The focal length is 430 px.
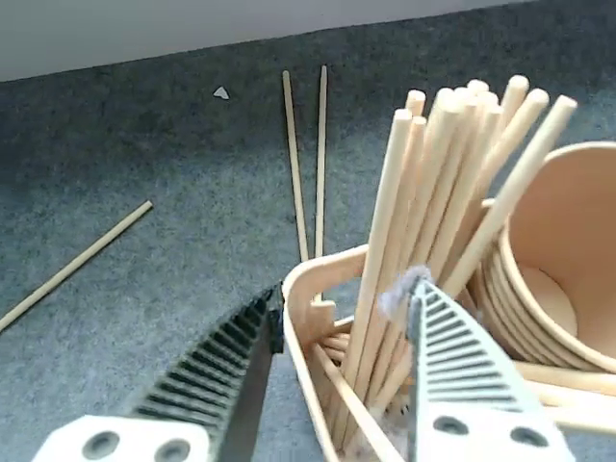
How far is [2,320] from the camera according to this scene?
0.251 m

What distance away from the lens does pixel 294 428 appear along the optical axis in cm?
25.1

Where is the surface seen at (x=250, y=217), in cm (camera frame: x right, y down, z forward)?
(-3.5, -0.9, 26.8)

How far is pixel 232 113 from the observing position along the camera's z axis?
0.277 metres

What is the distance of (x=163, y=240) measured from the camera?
0.264m

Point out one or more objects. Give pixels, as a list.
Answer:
- cups (558,261)

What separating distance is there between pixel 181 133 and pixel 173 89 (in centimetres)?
3.0

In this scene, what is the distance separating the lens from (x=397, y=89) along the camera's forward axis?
0.286 metres

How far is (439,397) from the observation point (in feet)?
0.279

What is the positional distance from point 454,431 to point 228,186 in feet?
0.714

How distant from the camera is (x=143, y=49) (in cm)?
28.3

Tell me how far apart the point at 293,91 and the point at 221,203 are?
86 millimetres

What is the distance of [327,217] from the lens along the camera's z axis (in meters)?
0.271

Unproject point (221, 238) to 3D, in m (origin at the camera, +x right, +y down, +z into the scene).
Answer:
(-0.053, 0.004, 0.266)

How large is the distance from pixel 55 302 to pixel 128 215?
0.215 ft
